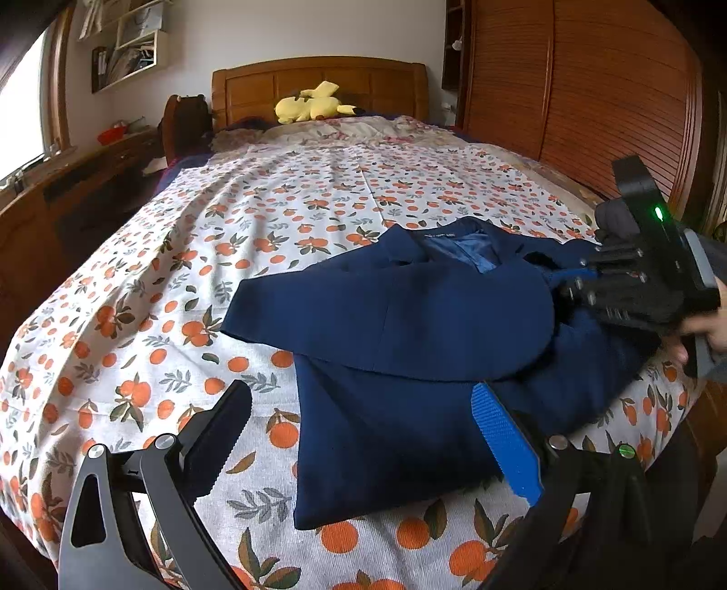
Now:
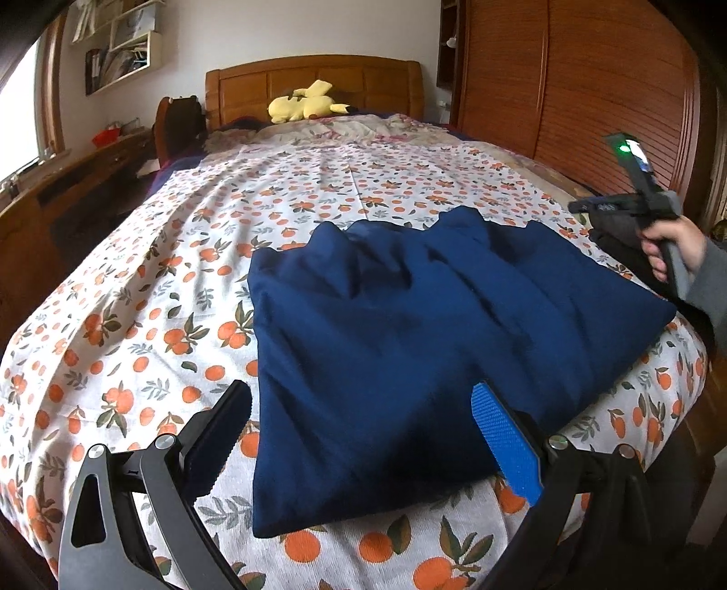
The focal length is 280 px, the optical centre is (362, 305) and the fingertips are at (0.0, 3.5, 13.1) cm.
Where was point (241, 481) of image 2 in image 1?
[272, 472]
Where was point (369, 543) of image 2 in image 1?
[406, 528]
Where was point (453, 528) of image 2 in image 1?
[486, 511]
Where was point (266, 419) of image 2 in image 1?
[306, 407]
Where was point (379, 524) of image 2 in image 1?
[416, 509]
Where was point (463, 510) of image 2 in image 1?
[494, 493]
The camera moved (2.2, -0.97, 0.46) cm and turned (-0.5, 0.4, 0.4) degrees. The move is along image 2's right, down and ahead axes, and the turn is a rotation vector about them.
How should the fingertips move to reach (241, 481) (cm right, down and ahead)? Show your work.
Match in image 1: (272, 472)
Lens distortion: too large to triangulate
Depth ≈ 14.4 cm
Right of the camera ≈ -7.9 cm
Down from the camera ≈ 11.5 cm
From the fingertips = (right, down, depth) - fingertips = (-7.9, 11.5, 14.4) - (0.0, 3.5, 13.1) = (-7.9, 8.0, 1.3) cm
Would the fingertips close on that exact spot? no
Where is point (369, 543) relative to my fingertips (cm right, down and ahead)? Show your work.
Match in image 1: (406, 528)
Lens distortion: too large to triangulate
Depth ≈ 12.0 cm
Right of the camera ≈ 0.4 cm
Down from the camera ≈ 13.9 cm
From the fingertips = (right, down, depth) - fingertips = (0.4, 13.9, 12.0) - (0.0, 3.5, 13.1) = (0.4, 10.4, -1.1) cm
Would the fingertips close on that exact spot? no
